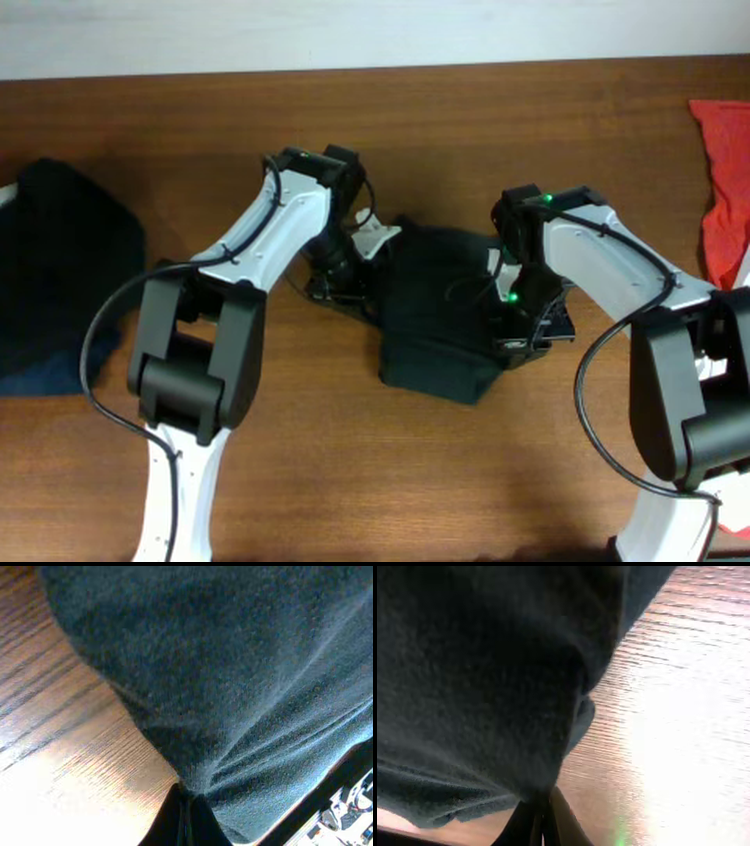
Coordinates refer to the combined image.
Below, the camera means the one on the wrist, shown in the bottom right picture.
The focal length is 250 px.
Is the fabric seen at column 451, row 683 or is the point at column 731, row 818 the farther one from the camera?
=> The point at column 731, row 818.
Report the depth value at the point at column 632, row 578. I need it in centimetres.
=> 7.1 centimetres.
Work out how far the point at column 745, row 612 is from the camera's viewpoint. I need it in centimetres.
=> 7.6 centimetres.
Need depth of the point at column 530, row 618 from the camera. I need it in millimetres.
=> 77 millimetres.
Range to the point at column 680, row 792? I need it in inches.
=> 5.6 inches.
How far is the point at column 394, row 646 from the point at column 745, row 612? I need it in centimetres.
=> 11.3 centimetres.
